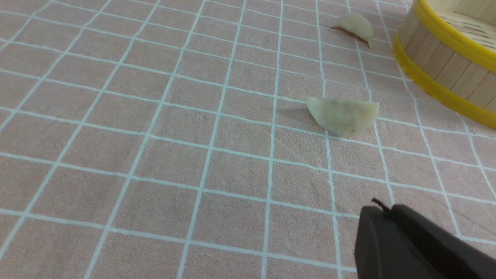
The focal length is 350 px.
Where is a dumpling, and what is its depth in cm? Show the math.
Pixel: (345, 116)
Opposite edges: (312, 115), (374, 120)
Span in the image = sqrt((374 - 312)^2 + (120 - 115)^2) = 62 px
Physical span: about 5.7 cm
Depth = focal length * physical span / span in the image = 350 * 5.7 / 62 = 32.2 cm
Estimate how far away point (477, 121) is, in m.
0.371
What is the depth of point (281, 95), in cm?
35.3
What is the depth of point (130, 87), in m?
0.311
